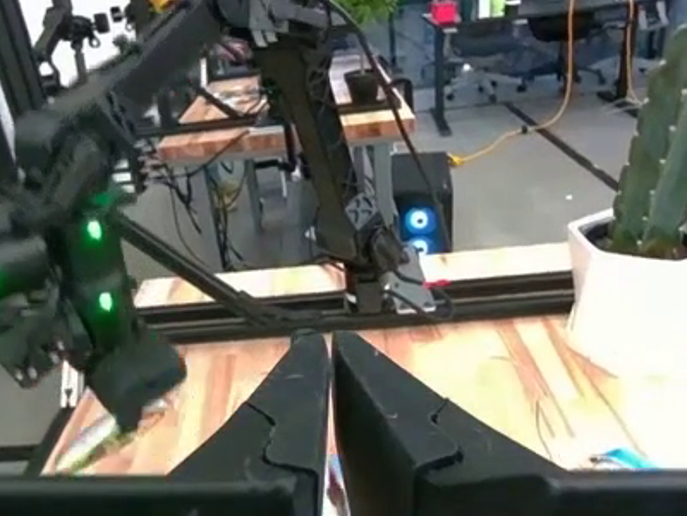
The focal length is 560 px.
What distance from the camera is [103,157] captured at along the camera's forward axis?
379 millimetres

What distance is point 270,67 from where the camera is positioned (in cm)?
54.9

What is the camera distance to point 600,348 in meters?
0.632

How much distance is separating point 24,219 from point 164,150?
1358 mm

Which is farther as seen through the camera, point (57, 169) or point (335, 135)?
point (335, 135)

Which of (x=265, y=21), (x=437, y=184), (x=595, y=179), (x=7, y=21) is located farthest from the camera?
(x=595, y=179)

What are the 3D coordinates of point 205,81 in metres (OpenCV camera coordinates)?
(-0.597, -0.755, 2.355)

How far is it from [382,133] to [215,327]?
108.2cm

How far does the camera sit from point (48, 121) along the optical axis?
369mm

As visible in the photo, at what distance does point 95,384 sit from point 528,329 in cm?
51.4

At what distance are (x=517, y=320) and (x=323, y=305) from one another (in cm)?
24.9

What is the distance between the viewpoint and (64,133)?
364 mm

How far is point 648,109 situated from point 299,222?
2277 millimetres

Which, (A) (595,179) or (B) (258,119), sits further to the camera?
(A) (595,179)

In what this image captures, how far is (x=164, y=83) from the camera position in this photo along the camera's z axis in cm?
43.1

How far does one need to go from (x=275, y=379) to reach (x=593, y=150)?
12.978ft

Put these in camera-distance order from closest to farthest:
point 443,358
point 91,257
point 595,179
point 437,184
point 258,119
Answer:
point 91,257 < point 443,358 < point 258,119 < point 437,184 < point 595,179

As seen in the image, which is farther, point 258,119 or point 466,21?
point 466,21

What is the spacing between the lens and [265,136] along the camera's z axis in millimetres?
1634

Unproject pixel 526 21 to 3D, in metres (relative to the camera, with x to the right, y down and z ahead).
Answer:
(1.293, -1.692, 4.160)

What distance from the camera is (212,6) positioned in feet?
1.477

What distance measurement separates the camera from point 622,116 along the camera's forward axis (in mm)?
4212

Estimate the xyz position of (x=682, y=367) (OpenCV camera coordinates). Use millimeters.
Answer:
(358, 116, 631)
